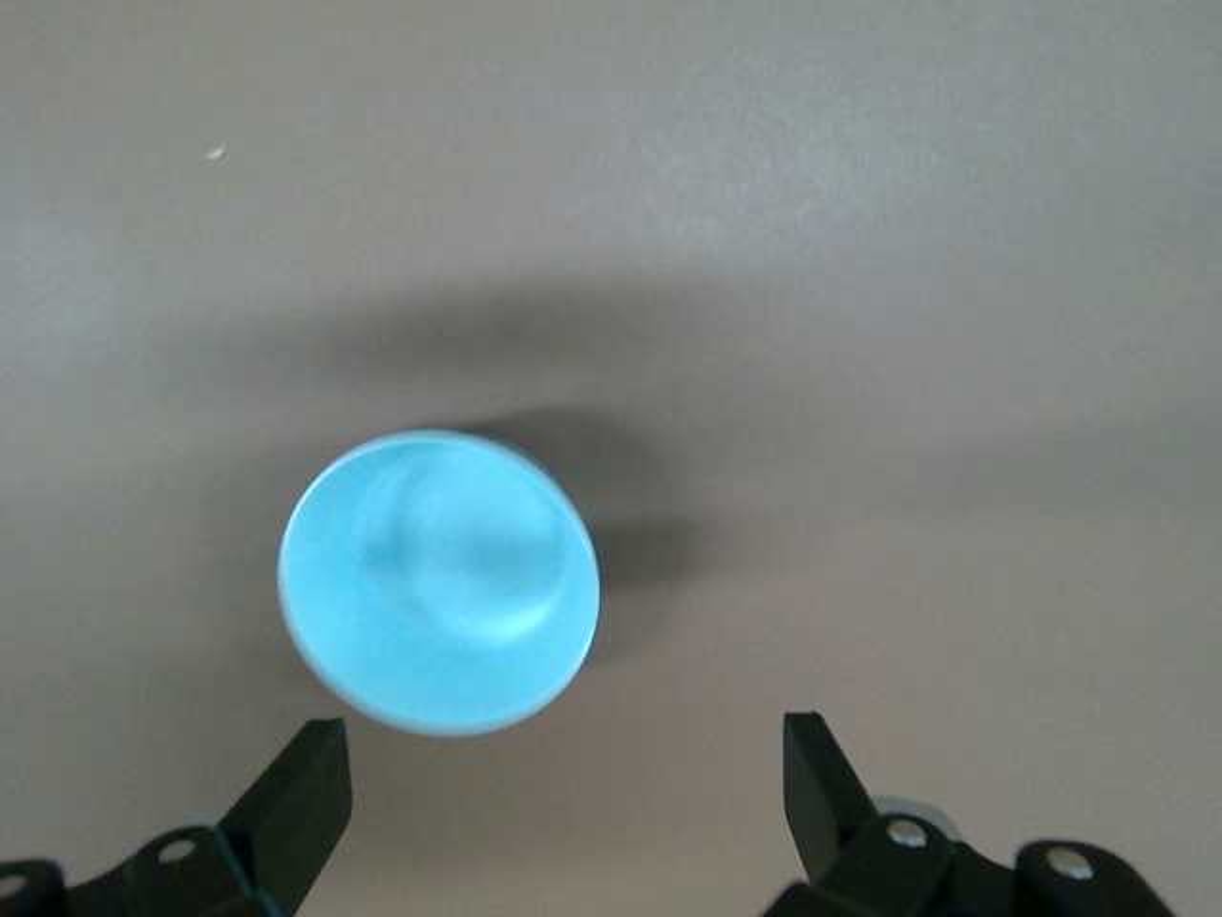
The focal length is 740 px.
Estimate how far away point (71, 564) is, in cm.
33.0
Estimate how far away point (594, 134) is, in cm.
26.9
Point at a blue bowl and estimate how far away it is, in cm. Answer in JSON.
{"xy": [440, 568], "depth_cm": 31.9}
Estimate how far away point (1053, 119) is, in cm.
25.9
